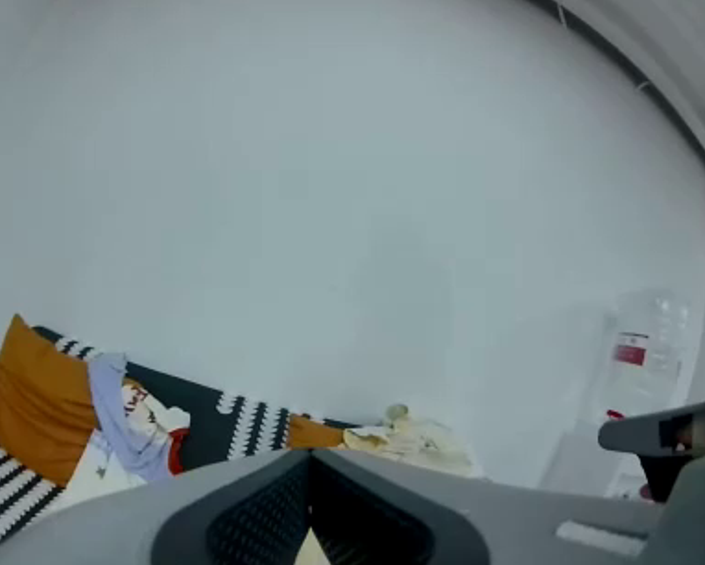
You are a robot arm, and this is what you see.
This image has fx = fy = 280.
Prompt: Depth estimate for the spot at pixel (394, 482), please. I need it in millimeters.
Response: Approx. 75 millimeters

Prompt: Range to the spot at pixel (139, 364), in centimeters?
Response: Approx. 66.5 centimeters

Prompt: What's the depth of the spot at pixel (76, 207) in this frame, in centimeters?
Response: Approx. 64.3 centimeters

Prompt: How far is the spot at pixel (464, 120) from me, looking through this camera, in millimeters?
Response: Approx. 885 millimeters

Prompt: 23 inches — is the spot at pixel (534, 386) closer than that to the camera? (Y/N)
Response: N

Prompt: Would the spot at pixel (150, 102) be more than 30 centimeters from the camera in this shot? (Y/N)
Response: Y

